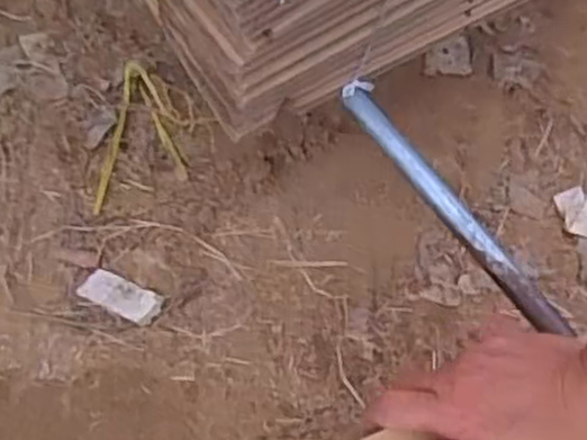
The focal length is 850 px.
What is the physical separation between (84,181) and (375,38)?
1.480 feet

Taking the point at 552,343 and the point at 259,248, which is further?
the point at 259,248

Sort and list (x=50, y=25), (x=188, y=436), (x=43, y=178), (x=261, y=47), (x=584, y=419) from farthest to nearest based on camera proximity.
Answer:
1. (x=50, y=25)
2. (x=43, y=178)
3. (x=188, y=436)
4. (x=261, y=47)
5. (x=584, y=419)

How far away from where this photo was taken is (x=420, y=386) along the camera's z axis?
487mm

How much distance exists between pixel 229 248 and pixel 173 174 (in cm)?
12.8

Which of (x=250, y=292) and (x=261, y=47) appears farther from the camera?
(x=250, y=292)

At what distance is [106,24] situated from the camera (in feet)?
3.853

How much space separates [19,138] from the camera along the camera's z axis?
42.40 inches

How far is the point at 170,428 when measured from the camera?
0.920 meters

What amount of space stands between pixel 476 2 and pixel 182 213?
42.8 cm

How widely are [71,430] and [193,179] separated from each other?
33.7 cm

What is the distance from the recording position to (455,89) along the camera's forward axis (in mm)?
1165

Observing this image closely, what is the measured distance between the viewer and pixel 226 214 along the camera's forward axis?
3.405ft

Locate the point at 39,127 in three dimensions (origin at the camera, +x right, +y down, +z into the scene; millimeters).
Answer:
(-326, -118, 1083)

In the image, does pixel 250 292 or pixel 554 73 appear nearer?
pixel 250 292

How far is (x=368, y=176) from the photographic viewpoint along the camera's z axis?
1072mm

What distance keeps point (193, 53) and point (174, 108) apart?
35.4cm

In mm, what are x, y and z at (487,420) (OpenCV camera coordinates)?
(104, 108, 455)

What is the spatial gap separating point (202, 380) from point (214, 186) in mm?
251

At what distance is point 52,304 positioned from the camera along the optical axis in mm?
963

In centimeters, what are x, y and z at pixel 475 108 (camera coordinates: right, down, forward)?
(24.4, -14.9, 114.9)

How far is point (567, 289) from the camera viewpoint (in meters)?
1.025

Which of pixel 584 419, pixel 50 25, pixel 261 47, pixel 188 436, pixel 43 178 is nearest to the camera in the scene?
pixel 584 419
